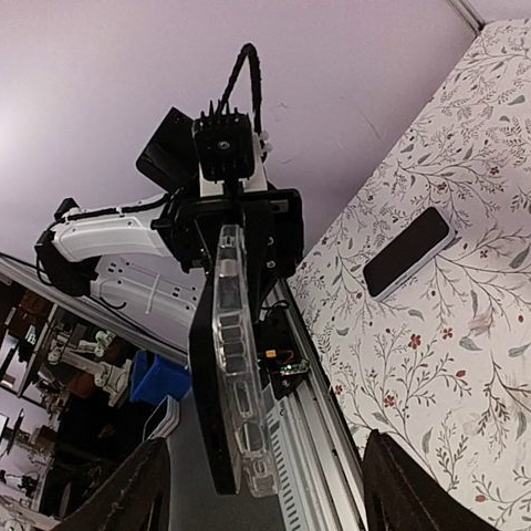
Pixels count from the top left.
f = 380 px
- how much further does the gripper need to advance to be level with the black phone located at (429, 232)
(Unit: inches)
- Something like 14.9 in.
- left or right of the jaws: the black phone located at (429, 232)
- Going by the photo, right.
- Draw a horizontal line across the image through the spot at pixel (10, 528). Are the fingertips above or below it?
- In the image, the fingertips are above the spot at pixel (10, 528).
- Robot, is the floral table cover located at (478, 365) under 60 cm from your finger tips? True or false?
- True.
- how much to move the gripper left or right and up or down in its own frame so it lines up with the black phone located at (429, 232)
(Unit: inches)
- The gripper should go 8.9 in right and 2.9 in down.
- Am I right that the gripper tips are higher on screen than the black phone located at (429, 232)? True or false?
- False.
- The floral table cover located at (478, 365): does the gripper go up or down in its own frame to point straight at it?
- The gripper should go down.
